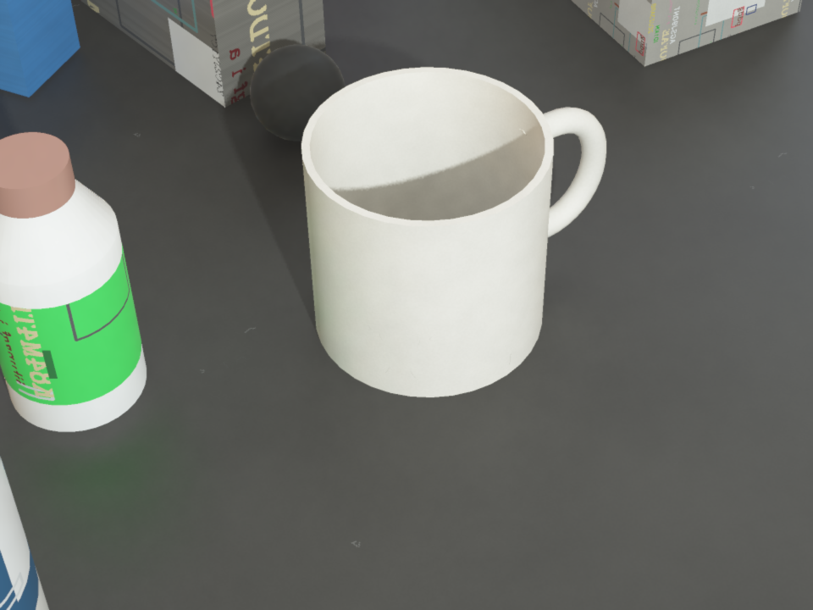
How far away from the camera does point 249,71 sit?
709mm

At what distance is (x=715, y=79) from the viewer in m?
0.721

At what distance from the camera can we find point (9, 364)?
555mm

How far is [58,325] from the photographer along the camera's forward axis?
53.3 cm

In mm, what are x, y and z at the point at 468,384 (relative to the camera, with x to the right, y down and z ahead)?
(24, 30, 580)

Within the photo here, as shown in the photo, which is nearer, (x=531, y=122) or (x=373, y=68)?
(x=531, y=122)

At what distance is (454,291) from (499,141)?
0.260 feet

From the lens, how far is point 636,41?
28.60 inches

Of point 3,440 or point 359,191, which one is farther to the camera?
point 359,191

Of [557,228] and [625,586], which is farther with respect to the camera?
[557,228]

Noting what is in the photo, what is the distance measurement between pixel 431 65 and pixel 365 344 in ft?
0.685

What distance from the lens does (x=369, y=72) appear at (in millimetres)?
729

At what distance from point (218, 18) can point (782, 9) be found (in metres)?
0.279

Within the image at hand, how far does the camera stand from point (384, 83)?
58.2 centimetres

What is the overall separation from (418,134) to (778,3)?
0.242m

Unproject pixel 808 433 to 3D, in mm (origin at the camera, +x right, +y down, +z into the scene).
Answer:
(149, 48, 566)

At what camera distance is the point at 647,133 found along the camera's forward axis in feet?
2.274
